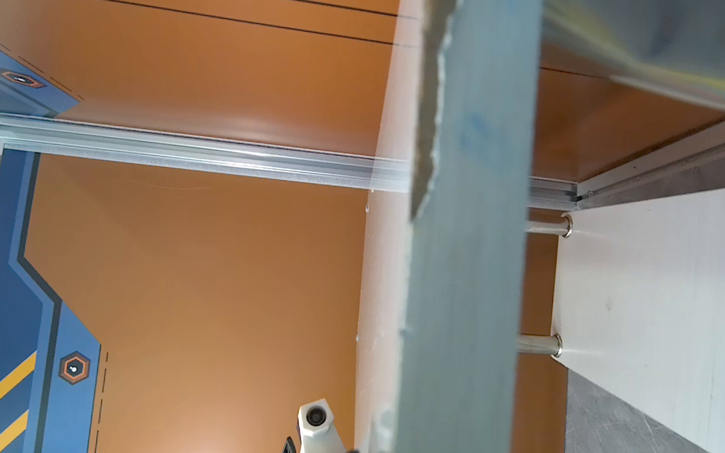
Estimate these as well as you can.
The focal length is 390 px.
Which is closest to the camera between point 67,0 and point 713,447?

point 713,447

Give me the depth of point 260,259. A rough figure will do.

roughly 0.69 metres

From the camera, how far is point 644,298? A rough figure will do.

roughly 0.36 metres

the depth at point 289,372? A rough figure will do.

roughly 0.67 metres

